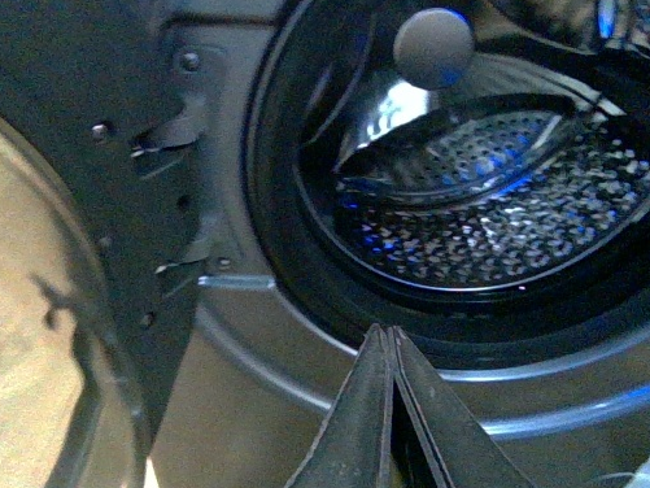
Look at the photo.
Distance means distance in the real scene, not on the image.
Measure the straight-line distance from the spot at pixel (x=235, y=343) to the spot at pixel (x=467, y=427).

36.2 centimetres

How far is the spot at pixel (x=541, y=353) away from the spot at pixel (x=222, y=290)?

27.2 centimetres

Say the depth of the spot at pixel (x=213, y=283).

38.8 centimetres

